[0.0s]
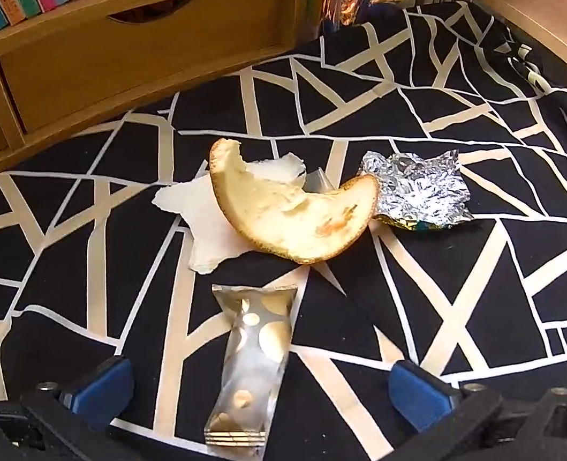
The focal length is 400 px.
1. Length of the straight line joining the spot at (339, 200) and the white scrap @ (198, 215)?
About 6.7 cm
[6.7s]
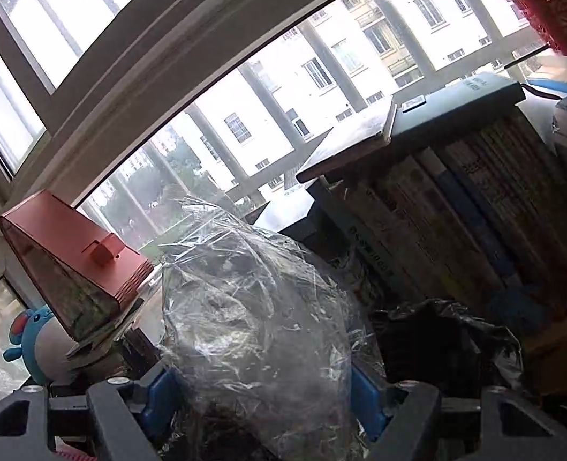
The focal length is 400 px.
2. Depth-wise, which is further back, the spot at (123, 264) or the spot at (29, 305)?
The spot at (29, 305)
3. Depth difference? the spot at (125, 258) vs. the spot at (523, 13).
About 26.3 cm
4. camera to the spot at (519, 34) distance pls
About 44.4 cm
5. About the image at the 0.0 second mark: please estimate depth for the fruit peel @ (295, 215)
About 19.1 cm
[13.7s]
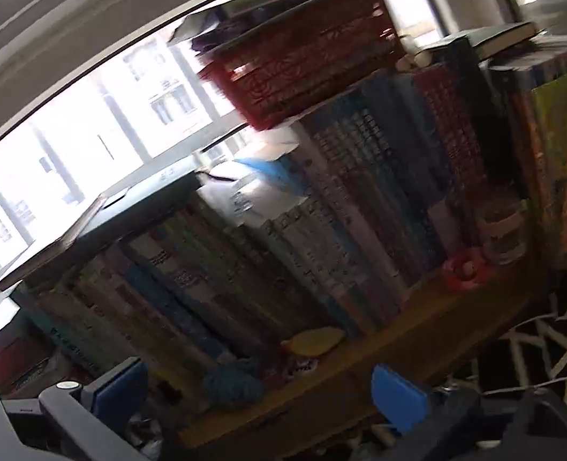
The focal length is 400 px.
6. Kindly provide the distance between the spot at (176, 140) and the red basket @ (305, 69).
About 27.2 cm
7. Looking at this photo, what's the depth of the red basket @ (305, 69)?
About 35.8 cm
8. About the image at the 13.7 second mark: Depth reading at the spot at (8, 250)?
About 52.9 cm
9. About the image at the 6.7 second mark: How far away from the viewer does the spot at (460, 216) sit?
About 36.9 cm
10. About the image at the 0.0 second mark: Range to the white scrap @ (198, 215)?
About 18.9 cm
